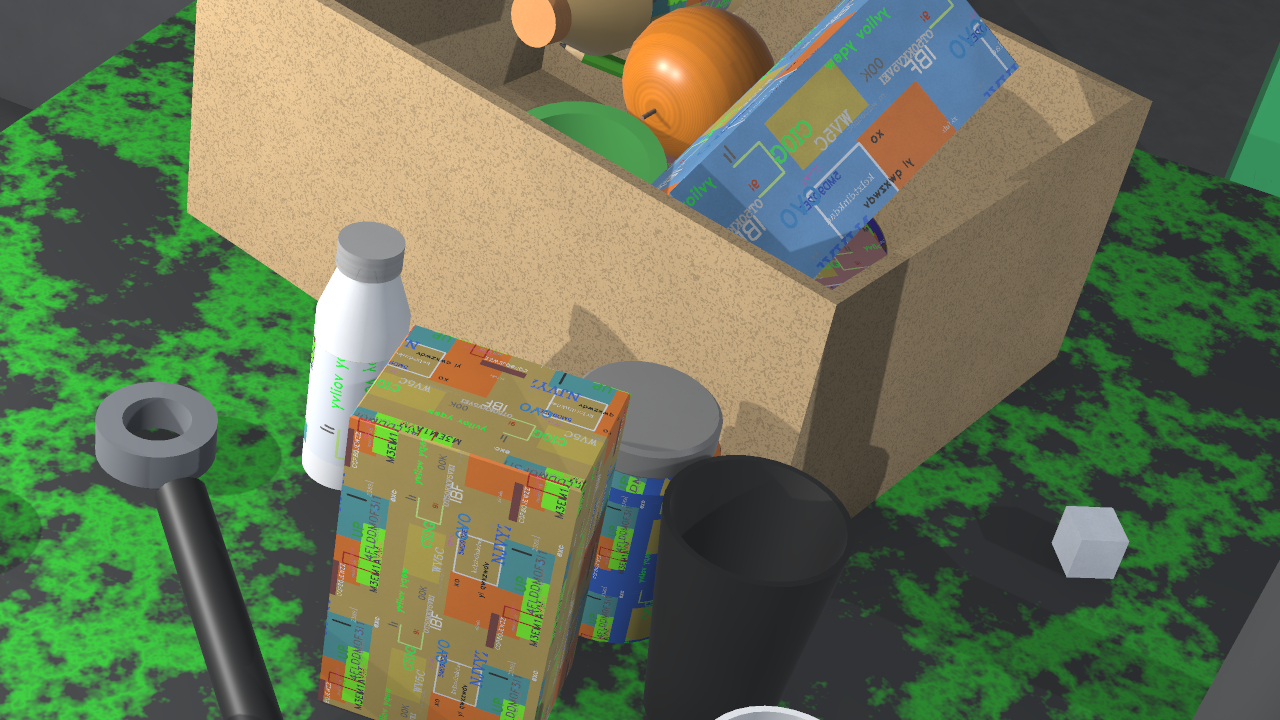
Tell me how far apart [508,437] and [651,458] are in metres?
0.094

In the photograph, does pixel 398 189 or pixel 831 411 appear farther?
pixel 398 189

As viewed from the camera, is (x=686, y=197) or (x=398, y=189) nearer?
(x=686, y=197)

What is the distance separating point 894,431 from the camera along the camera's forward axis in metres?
0.982

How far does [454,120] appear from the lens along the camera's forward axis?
37.16 inches

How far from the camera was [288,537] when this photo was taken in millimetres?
915

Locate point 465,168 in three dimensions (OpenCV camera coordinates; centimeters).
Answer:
(-8.3, -9.2, 95.2)

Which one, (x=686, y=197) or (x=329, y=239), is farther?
(x=329, y=239)

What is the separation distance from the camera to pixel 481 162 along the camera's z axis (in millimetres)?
943

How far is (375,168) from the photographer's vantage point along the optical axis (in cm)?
99.4

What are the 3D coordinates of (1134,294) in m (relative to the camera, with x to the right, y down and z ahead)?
(0.302, -0.040, 1.216)

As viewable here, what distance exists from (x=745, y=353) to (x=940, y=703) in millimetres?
183

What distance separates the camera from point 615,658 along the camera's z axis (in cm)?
89.0

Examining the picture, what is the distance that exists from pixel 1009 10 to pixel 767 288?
9.117 ft

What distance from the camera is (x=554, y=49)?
1292 millimetres

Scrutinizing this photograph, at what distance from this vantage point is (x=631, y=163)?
3.367ft

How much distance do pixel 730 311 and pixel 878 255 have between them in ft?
0.646
